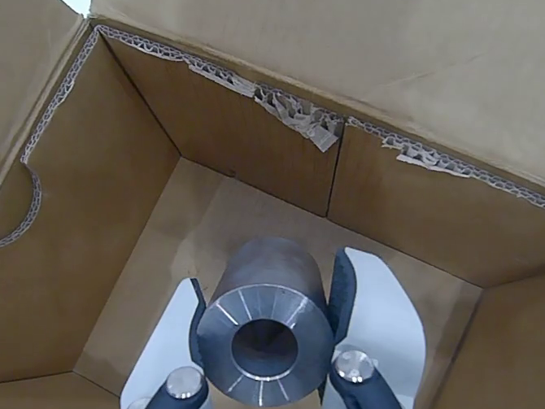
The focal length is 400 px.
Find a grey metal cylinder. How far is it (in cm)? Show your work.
Pixel: (265, 334)
Opposite edges: (198, 337), (325, 309)
Apparent span = sqrt((325 - 198)^2 + (337 - 309)^2) = 130 px
Physical span ≈ 3.4 cm
Depth = focal length * physical span / apparent span = 400 * 3.4 / 130 = 10.5 cm
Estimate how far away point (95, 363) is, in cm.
33.5
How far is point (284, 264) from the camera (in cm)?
11.8
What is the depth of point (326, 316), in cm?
10.5
